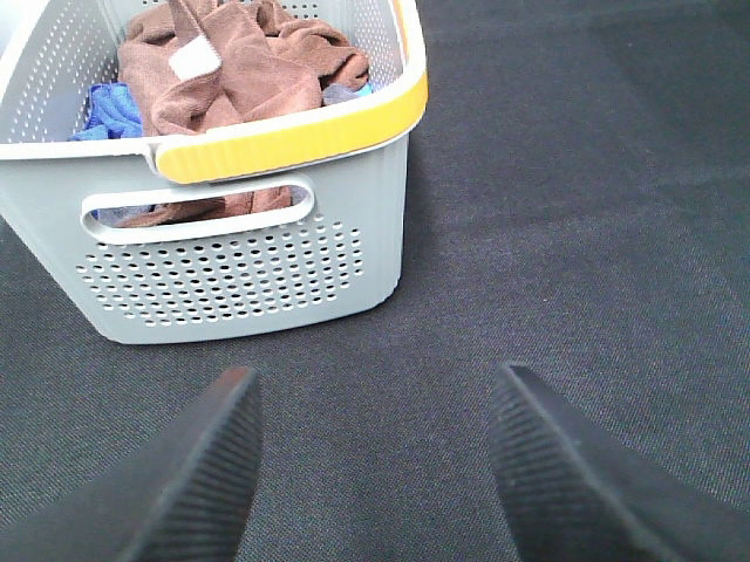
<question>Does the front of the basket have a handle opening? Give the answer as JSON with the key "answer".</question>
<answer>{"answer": "yes"}</answer>
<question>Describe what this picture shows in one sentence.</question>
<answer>A light grey plastic basket with a yellow strip on its rim holds brown and blue cloths on a dark fabric-like surface, with two blurry dark gripper fingers in the foreground.</answer>
<question>Lateral shift needed to align the end effector with the grey perforated basket located at (234, 274)?</question>
<answer>83 mm left</answer>
<question>Please estimate how far the small white tag located at (192, 55) lies ahead of the gripper tips along its pointing axis.</question>
<answer>371 mm</answer>
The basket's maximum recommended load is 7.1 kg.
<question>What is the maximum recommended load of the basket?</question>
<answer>The basket's maximum recommended load is 7.1 kg.</answer>
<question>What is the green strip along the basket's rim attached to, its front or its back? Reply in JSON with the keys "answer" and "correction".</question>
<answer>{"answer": "front", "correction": "The strip is yellow, not green."}</answer>
